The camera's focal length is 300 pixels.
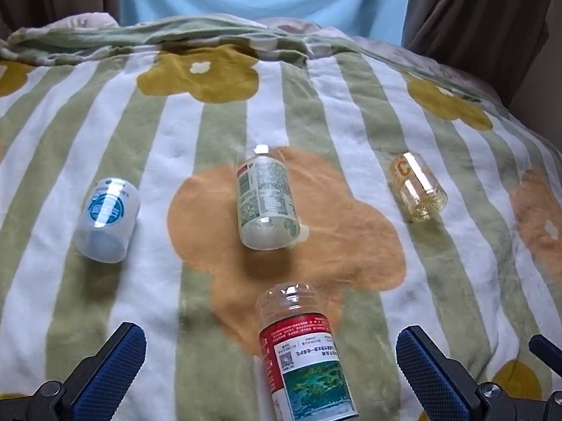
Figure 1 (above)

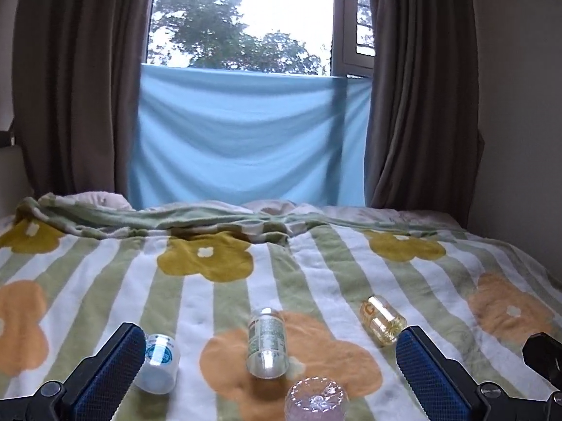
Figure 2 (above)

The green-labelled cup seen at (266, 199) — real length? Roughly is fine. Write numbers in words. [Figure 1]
four inches
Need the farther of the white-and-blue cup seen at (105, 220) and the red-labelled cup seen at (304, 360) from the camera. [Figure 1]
the white-and-blue cup
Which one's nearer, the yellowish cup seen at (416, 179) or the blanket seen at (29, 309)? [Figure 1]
the blanket
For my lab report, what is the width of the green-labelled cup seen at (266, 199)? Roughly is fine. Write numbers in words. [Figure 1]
two inches
